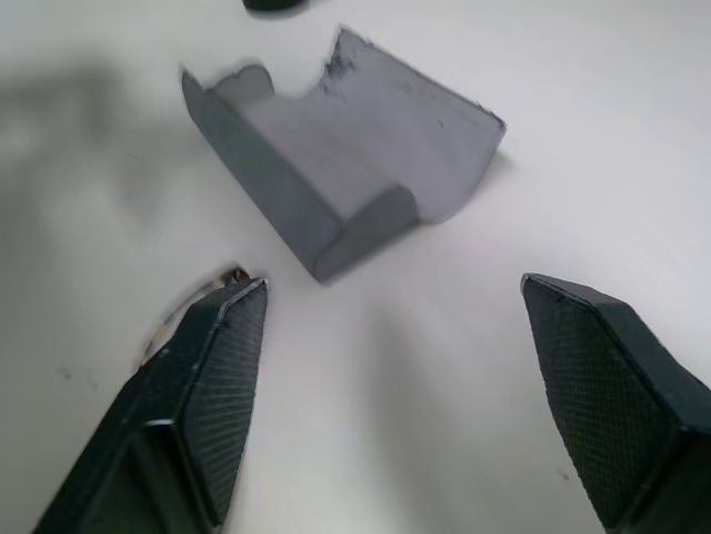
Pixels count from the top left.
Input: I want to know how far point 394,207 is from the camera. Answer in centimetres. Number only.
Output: 20.3
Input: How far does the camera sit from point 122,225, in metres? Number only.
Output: 0.233
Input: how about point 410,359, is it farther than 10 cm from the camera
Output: Yes.
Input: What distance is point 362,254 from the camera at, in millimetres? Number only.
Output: 207
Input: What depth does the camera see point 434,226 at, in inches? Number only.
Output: 8.5
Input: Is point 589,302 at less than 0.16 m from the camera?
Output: Yes.
